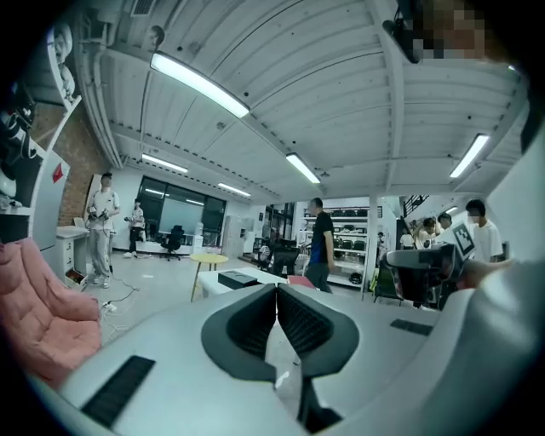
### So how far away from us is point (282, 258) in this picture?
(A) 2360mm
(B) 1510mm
(A)

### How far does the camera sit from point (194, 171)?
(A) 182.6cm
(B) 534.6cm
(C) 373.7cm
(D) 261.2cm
(C)

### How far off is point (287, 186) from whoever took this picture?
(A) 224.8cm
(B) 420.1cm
(B)

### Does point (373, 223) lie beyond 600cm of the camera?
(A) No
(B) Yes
(A)

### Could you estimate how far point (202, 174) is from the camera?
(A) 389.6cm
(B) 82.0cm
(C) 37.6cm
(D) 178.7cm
(A)

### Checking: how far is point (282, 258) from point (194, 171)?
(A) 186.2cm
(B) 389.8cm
(B)

